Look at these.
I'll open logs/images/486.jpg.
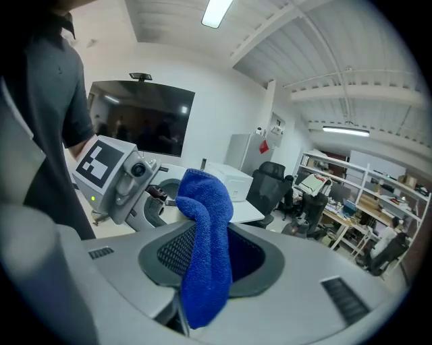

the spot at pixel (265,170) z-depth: 4.0 ft
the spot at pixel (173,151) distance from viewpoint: 3.3 ft
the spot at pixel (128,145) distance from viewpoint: 0.4 ft
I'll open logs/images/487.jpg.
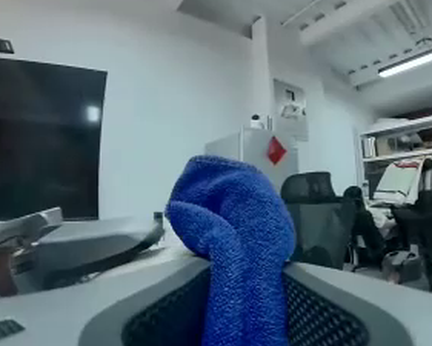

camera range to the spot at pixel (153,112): 5.6 ft
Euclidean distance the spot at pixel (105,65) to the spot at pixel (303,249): 5.9 ft
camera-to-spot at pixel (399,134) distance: 9.4 ft
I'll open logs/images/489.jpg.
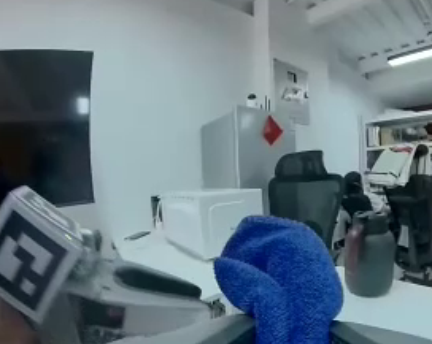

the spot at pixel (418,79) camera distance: 8.8 ft
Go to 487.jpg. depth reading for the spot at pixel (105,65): 5.0 ft
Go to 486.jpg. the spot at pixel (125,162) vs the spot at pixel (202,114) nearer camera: The spot at pixel (125,162)
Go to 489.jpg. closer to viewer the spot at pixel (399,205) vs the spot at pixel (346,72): The spot at pixel (399,205)
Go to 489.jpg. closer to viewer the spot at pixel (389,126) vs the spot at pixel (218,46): The spot at pixel (218,46)
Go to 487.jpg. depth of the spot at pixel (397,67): 6.9 ft
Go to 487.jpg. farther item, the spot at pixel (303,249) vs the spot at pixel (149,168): The spot at pixel (149,168)
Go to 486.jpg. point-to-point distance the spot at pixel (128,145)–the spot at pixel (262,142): 4.8 ft
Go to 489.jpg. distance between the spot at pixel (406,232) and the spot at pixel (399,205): 0.7 ft
